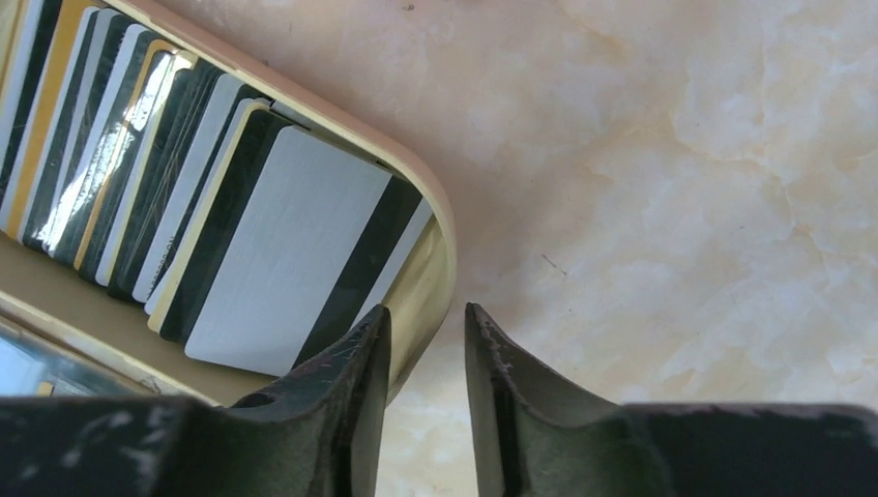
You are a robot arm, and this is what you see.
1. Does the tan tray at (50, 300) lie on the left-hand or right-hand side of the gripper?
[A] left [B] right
A
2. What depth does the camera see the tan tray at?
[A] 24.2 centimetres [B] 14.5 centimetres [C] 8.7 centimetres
B
